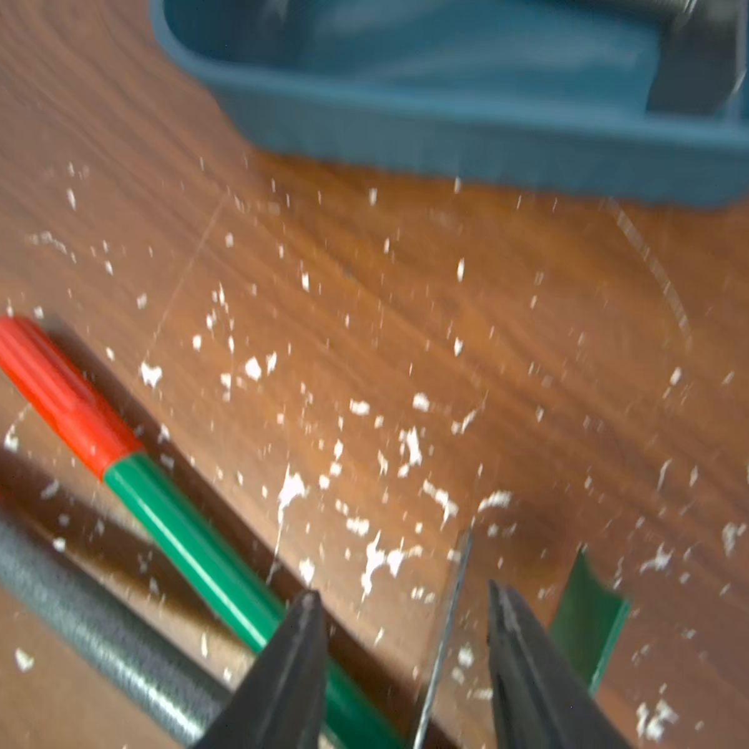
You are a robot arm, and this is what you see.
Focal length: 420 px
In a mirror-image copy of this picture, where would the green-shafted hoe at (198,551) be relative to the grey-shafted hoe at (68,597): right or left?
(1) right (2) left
(2) left
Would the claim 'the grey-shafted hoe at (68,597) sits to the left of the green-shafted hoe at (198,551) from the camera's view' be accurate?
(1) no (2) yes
(2) yes
